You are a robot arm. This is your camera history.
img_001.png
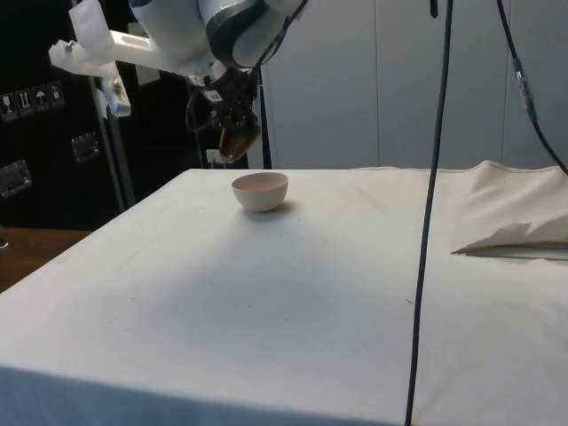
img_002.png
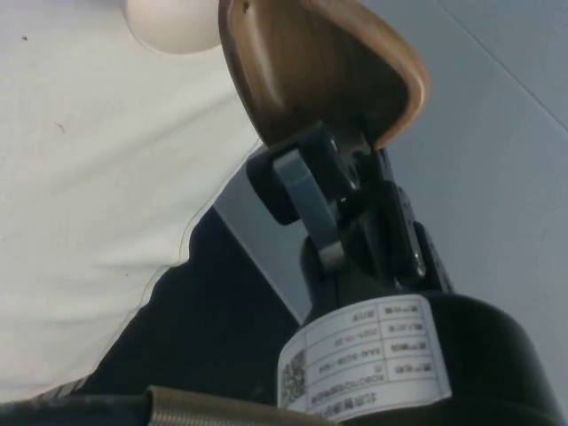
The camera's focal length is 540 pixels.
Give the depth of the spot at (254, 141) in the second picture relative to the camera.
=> 62.8cm.
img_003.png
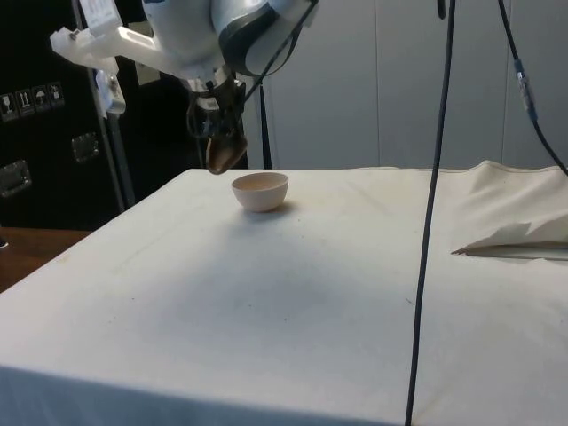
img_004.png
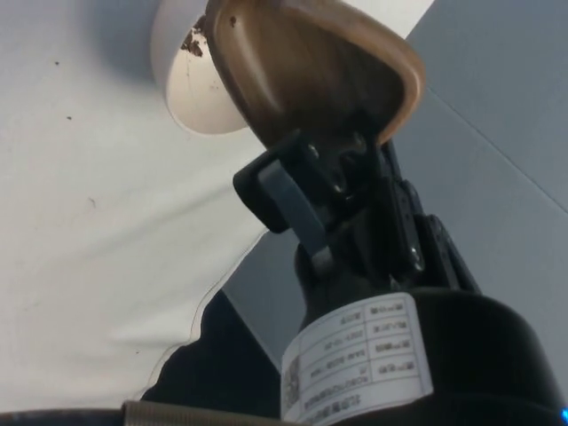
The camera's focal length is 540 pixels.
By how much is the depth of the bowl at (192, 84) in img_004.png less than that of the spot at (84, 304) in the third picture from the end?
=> 34.0cm.
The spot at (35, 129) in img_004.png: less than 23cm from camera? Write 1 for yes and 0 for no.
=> 0
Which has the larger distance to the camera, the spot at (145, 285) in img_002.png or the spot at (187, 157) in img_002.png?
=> The spot at (145, 285) in img_002.png.
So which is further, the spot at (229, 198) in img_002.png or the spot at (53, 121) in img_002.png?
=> The spot at (229, 198) in img_002.png.
